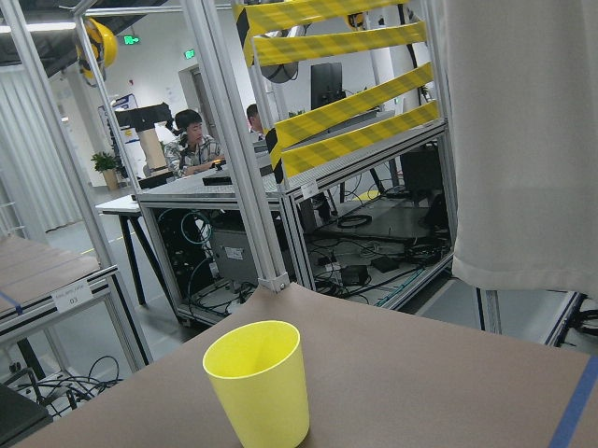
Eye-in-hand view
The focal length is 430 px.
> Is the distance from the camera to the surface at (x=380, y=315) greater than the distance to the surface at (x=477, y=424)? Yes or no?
yes
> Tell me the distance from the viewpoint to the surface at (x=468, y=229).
around 100.2 cm
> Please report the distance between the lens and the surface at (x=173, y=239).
around 247.3 cm
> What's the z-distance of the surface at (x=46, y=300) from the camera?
around 96.6 cm
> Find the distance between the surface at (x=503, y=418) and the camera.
around 32.9 cm
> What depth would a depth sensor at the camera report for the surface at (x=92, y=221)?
around 103.0 cm
